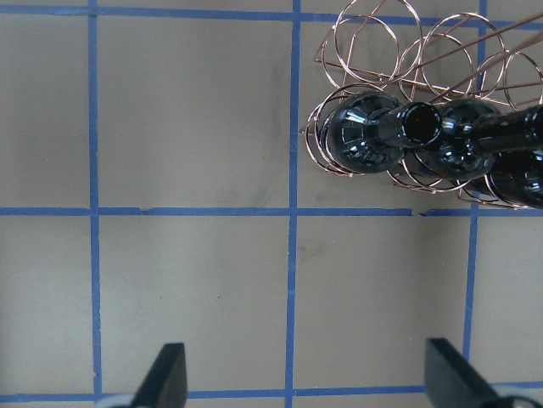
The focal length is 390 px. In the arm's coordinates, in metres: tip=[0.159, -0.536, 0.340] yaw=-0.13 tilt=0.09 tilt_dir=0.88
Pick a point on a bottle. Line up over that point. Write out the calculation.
Bottle: pixel (368, 131)
Where the gripper would land: (271, 245)
Offset right in the image ≈ 0.072 m
Offset up in the image ≈ 0.112 m
Image right, in the arm's axes = (cos(yaw), sin(yaw)) = (cos(-0.13), sin(-0.13)) = (0.992, -0.130)
Image up, in the arm's axes = (-sin(yaw), cos(yaw)) = (0.130, 0.992)
Move = offset right * image right + offset up * image up = 0.072 * (0.992, -0.130) + 0.112 * (0.130, 0.992) = (0.086, 0.102) m
Target = tip + move = (0.159, -0.536) + (0.086, 0.102) = (0.245, -0.434) m
Distance to move = sqrt(0.086^2 + 0.102^2) = 0.133 m
Lined up to begin with (within 0.02 m)? 0.133 >= 0.02, so no
